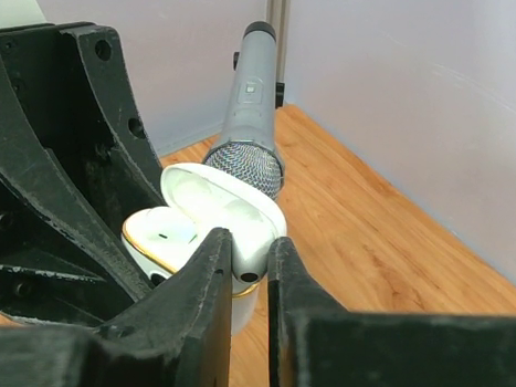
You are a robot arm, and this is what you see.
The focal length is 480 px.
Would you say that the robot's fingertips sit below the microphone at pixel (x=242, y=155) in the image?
Yes.

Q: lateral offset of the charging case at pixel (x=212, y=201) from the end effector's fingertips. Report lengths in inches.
Best guess: 0.6 in left.

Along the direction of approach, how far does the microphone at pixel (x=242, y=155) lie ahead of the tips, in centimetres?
Still 9.8 cm.

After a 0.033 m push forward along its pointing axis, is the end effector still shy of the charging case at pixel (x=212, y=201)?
no

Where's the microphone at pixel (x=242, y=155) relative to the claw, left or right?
Left.

